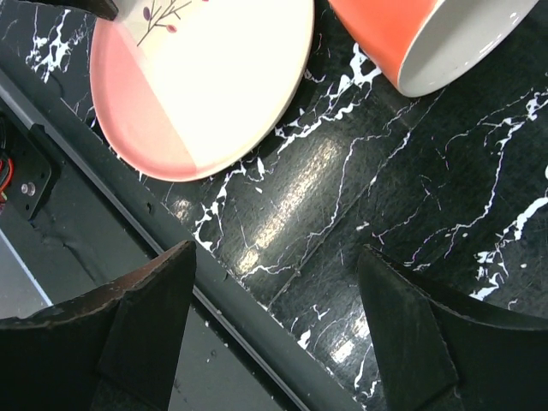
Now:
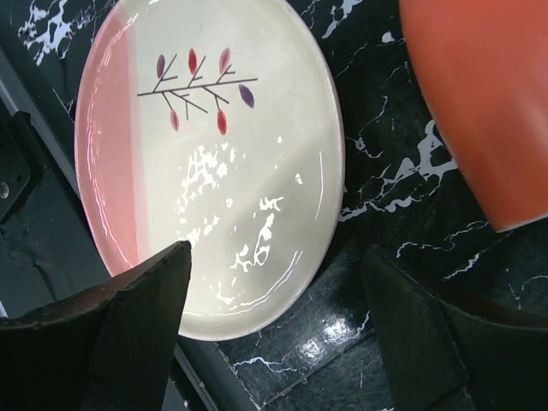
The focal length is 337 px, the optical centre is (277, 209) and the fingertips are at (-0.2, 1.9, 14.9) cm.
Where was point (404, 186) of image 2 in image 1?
[346, 96]
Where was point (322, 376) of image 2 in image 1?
[311, 265]
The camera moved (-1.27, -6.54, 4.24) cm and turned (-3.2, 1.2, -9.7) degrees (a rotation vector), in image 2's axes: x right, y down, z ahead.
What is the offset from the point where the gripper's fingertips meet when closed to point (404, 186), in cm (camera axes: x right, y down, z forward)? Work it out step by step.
Same point in image 1: (346, 96)
Lens distortion: small
With the camera's turn undone = (346, 96) rotated by (3.2, -1.2, 9.7) degrees = (360, 88)
Disparity in y = 88 − 186 = -98 px
Pixels from centre = 88 − 209 = -121 px
Depth = (focal length × move down − pixels from centre × move ahead) / disparity = (337 × (-6.54) − (-121) × 4.24) / (-98) = (-2203.98 − (-513.04)) / (-98) = -1690.94 / (-98) = 17.3 cm
Right of the camera = (x − centre x) × depth / focal length = (404 − 277) × 17.3 / 337 = 6.5 cm
Down from the camera = (y − centre y) × depth / focal length = (186 − 209) × 17.3 / 337 = -1.2 cm
Offset = (right, down, depth) − fingertips = (6.5, -1.2, 17.3) − (-0.2, 1.9, 14.9) = (6.7, -3.1, 2.4) cm
Between the fingers? no
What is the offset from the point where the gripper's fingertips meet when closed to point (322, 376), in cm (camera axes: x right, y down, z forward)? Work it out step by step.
Same point in image 1: (311, 265)
Lens distortion: small
With the camera's turn undone = (311, 265) rotated by (3.2, -1.2, 9.7) degrees = (295, 250)
Disparity in y = 250 − 376 = -126 px
Pixels from centre = 250 − 209 = 41 px
Depth = (focal length × move down − pixels from centre × move ahead) / disparity = (337 × (-6.54) − 41 × 4.24) / (-126) = (-2203.98 − 173.84) / (-126) = -2377.82 / (-126) = 18.9 cm
Right of the camera = (x − centre x) × depth / focal length = (322 − 277) × 18.9 / 337 = 2.5 cm
Down from the camera = (y − centre y) × depth / focal length = (376 − 209) × 18.9 / 337 = 9.4 cm
Offset = (right, down, depth) − fingertips = (2.5, 9.4, 18.9) − (-0.2, 1.9, 14.9) = (2.7, 7.5, 4.0) cm
Between the fingers? no
